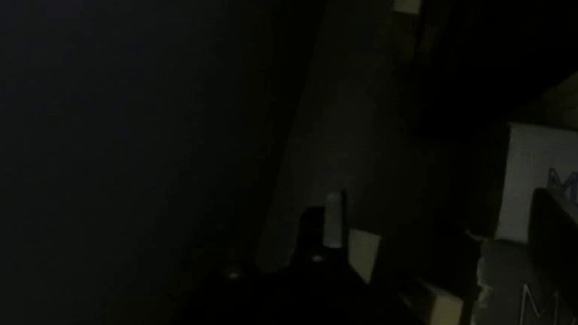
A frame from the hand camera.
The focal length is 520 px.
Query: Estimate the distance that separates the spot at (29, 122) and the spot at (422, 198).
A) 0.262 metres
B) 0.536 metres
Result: A)
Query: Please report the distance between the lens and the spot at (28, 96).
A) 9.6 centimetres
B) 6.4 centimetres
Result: A)
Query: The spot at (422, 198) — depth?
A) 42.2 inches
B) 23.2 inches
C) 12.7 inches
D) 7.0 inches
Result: C)
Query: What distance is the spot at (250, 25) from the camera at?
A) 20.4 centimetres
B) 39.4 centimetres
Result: A)
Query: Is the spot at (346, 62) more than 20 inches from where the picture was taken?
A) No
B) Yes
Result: A)
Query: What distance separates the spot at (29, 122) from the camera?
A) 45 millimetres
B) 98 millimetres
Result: B)
